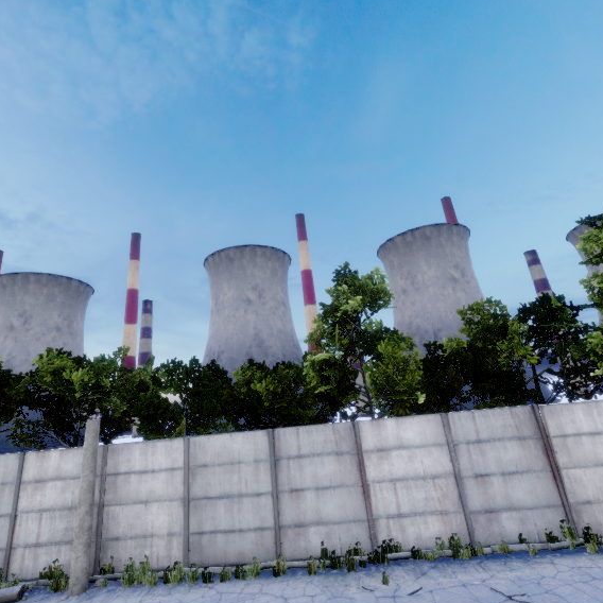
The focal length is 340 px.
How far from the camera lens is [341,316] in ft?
47.6

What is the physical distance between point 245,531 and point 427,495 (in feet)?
19.0

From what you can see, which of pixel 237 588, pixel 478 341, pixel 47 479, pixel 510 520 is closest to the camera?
pixel 237 588

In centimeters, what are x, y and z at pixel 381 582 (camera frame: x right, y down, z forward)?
(199, 710, 900)

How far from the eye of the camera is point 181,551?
10778 millimetres

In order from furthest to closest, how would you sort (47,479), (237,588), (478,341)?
1. (478,341)
2. (47,479)
3. (237,588)

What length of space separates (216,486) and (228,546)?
66.8 inches

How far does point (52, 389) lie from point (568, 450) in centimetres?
2104

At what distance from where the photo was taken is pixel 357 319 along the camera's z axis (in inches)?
598

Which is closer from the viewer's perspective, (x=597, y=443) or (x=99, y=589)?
(x=99, y=589)

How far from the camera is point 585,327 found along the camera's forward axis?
19.4m

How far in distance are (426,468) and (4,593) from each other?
41.5 feet

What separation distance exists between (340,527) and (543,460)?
6.66m

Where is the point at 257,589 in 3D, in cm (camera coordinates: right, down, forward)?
(-119, 756, 918)

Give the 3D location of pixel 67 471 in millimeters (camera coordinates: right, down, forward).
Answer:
(-8051, 5856, 11538)

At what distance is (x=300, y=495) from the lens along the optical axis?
1118cm

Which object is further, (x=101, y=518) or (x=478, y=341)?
(x=478, y=341)

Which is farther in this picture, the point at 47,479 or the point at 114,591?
the point at 47,479

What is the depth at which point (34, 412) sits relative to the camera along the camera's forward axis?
76.9 m

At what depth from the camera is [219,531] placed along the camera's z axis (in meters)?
10.9

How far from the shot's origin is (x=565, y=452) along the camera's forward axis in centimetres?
1108

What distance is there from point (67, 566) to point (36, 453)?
369 centimetres

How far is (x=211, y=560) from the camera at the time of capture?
1069cm
